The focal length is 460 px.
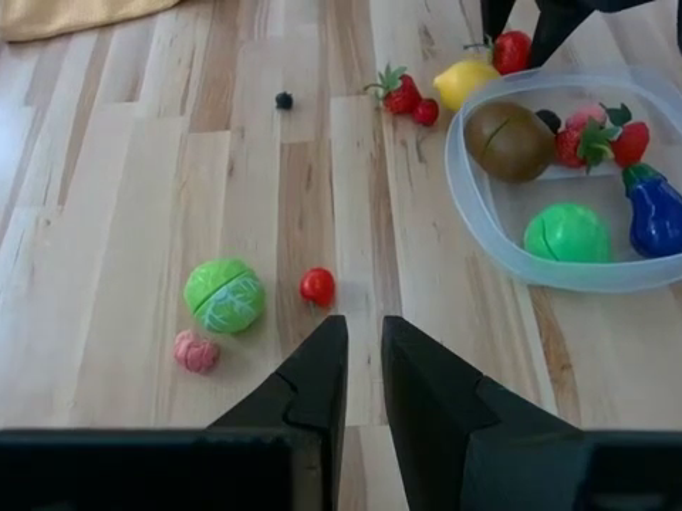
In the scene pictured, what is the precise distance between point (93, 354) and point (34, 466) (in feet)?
1.042

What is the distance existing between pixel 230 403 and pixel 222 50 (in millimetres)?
331

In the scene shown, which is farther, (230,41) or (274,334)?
(230,41)

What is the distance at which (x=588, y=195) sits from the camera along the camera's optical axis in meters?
0.347

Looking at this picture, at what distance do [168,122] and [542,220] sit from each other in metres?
0.315

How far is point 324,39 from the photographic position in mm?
439

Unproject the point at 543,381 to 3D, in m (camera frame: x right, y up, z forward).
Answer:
(0.127, -0.079, 0.289)

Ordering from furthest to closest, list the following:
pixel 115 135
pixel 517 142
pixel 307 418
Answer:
pixel 115 135 > pixel 517 142 > pixel 307 418

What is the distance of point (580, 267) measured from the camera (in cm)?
29.2

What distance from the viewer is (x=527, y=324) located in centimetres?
30.6

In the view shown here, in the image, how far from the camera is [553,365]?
29.3 cm

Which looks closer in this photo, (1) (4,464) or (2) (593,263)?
(1) (4,464)

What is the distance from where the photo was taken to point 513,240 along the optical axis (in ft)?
1.094

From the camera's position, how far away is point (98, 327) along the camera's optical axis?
319 millimetres

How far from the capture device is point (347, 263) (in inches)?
13.06

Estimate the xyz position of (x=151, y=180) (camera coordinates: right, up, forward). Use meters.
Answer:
(-0.156, 0.061, 0.374)

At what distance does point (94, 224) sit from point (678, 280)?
1.386 ft

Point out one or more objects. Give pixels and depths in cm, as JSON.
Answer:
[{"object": "purple eggplant", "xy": [658, 215], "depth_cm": 30.7}, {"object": "brown kiwi", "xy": [507, 139], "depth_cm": 33.5}, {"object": "green ball", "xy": [566, 233], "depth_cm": 29.5}]
